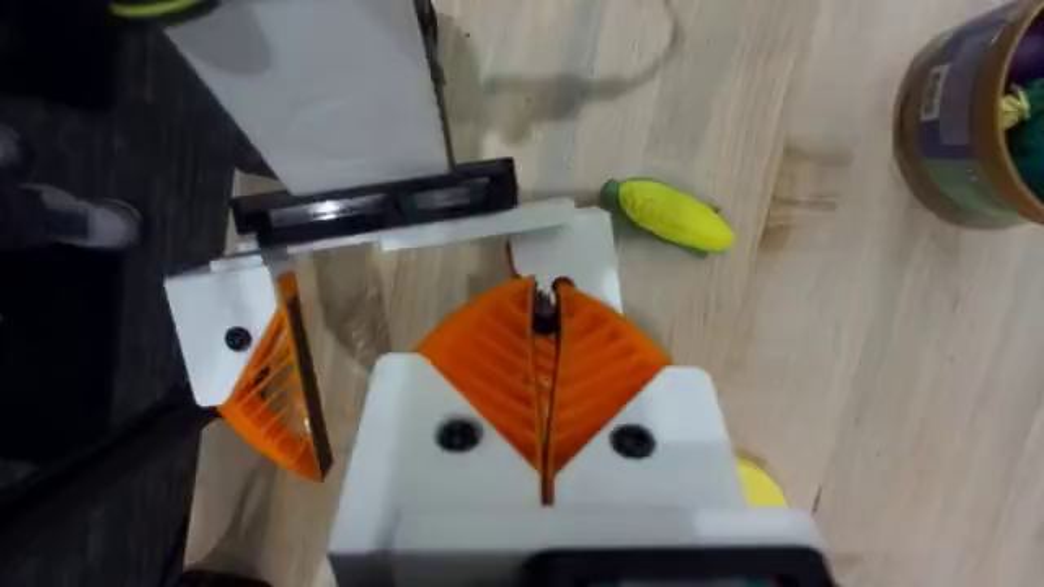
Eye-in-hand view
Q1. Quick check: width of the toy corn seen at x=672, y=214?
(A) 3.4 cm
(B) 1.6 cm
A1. A

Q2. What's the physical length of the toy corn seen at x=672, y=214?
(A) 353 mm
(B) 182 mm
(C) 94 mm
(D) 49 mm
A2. C

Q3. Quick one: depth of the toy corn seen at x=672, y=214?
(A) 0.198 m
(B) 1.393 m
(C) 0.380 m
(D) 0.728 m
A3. C

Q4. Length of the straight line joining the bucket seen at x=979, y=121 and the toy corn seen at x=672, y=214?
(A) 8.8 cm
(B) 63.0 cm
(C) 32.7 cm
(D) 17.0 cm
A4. D

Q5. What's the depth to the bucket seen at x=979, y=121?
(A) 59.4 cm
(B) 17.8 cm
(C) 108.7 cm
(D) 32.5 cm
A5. D

